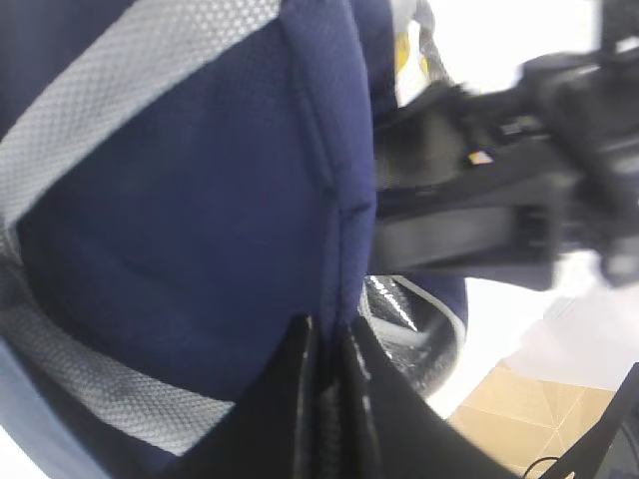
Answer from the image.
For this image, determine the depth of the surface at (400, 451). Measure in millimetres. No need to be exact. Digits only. 66
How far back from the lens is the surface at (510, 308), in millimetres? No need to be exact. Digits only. 458
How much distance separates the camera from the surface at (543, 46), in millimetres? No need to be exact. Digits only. 535
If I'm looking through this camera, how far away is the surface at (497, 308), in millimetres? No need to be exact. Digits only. 446
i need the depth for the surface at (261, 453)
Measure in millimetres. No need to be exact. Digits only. 66
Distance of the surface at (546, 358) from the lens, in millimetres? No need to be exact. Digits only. 1314
